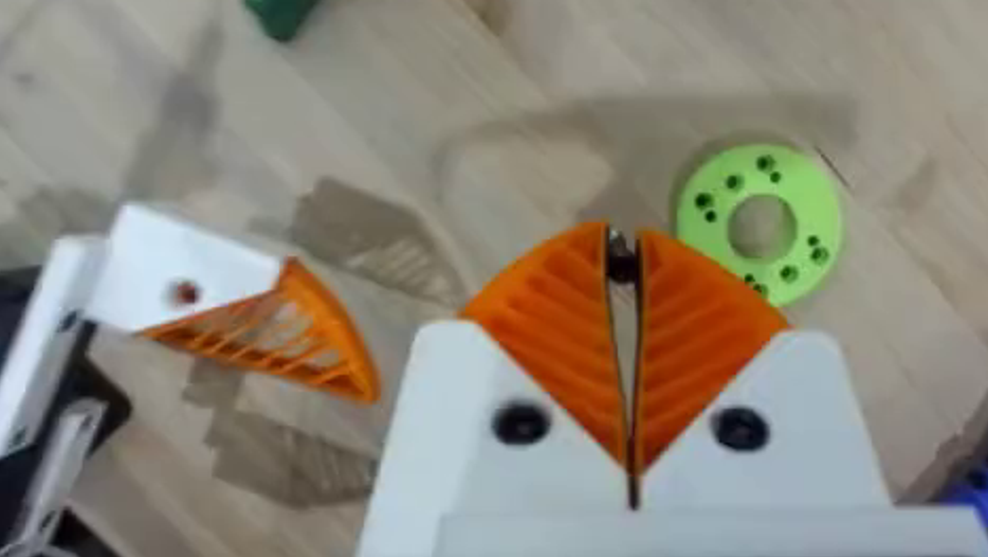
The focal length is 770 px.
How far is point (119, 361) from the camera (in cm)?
42.7
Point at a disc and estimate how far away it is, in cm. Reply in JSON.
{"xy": [758, 225], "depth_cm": 42.7}
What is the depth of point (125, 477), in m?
0.43
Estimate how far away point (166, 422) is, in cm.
43.2
